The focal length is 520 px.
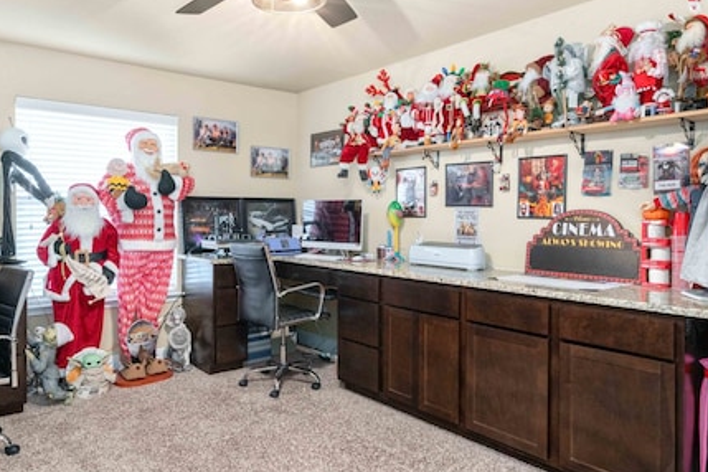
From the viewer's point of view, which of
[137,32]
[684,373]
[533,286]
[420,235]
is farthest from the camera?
[420,235]

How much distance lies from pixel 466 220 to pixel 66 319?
2.65 m

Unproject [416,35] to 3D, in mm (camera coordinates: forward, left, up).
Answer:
(3234, -388, 1264)

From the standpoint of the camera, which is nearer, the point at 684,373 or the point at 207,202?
the point at 684,373

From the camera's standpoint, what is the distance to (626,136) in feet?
8.85

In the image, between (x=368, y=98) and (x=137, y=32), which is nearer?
(x=137, y=32)

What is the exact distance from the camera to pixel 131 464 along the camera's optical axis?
7.76 ft

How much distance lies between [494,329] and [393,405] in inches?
34.5

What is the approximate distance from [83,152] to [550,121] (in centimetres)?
309

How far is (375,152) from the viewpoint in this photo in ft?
12.3

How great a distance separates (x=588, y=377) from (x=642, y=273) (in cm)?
63

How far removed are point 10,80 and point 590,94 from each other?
354 centimetres

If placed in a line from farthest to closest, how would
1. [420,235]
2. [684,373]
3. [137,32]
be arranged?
[420,235] > [137,32] > [684,373]

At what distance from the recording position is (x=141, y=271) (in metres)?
3.54

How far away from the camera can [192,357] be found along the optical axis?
12.8 feet

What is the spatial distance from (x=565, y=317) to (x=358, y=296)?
1.28 metres

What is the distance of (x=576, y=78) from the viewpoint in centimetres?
270

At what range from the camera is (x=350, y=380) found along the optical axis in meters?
3.36

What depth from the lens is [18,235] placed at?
336cm

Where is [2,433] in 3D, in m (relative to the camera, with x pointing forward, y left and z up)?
(2.53, 1.77, -0.99)

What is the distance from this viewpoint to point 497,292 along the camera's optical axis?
8.43ft

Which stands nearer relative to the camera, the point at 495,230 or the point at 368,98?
the point at 495,230

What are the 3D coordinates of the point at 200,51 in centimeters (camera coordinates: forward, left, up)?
(346, 107, 128)
